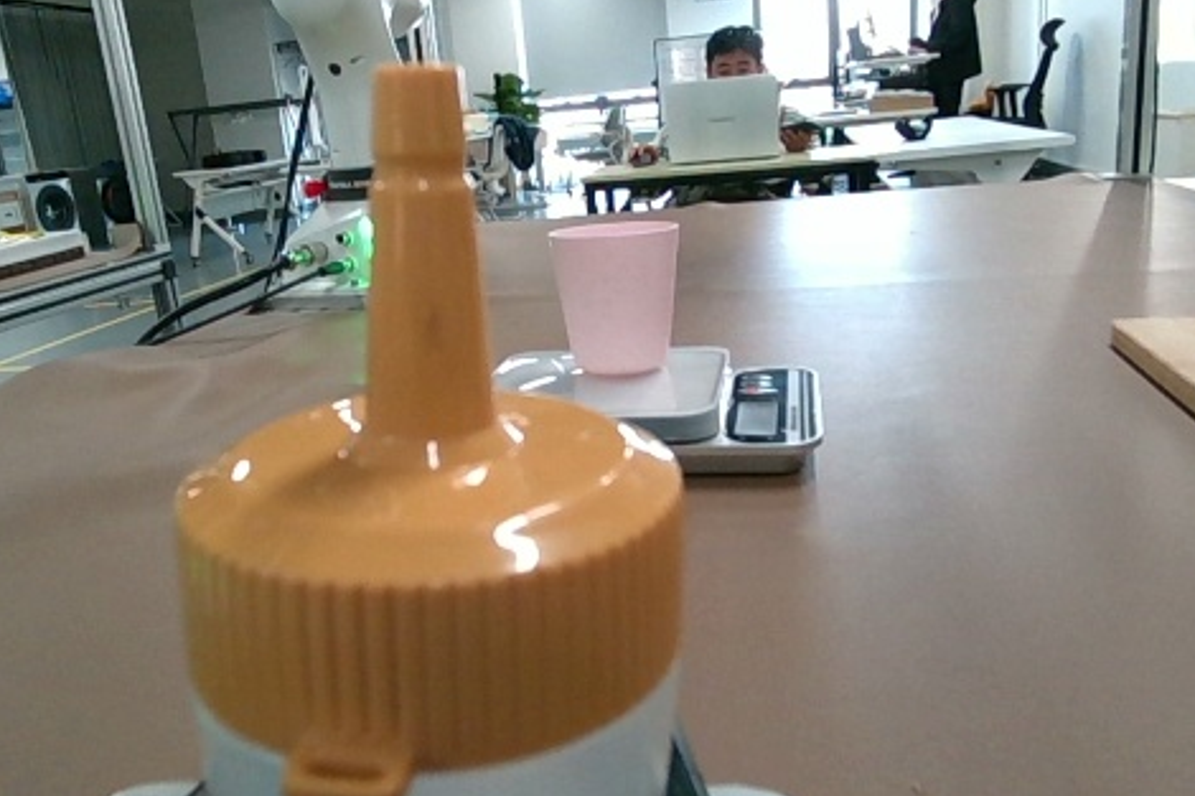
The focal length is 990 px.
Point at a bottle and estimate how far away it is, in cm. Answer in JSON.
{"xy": [433, 563], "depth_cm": 8.1}
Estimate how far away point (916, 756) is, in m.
0.289
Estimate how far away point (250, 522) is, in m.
0.087
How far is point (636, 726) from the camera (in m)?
0.094
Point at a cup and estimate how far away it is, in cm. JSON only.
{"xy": [614, 270], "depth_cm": 55.1}
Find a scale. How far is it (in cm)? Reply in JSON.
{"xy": [733, 423], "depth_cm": 53.1}
